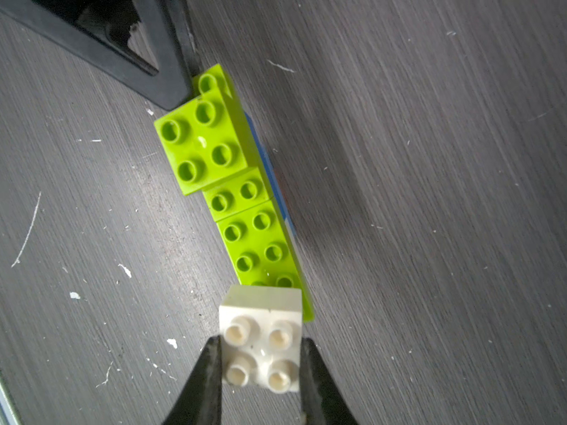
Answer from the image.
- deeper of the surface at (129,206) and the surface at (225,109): The surface at (129,206).
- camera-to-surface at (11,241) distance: 221mm.
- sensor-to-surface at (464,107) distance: 182mm.
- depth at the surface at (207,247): 203mm.
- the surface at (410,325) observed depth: 193mm.
